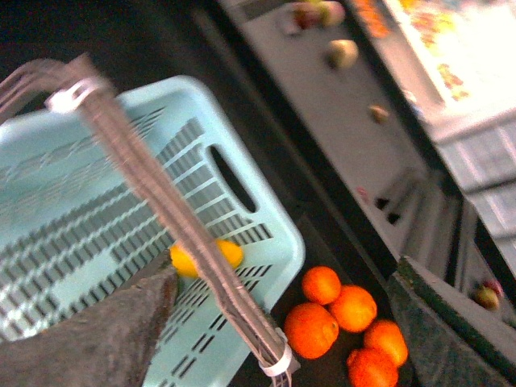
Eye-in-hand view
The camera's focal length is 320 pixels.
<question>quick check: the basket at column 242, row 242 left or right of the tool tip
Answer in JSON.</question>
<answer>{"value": "left"}</answer>
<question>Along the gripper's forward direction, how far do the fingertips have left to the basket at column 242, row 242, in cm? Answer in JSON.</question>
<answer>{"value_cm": 31.8}</answer>
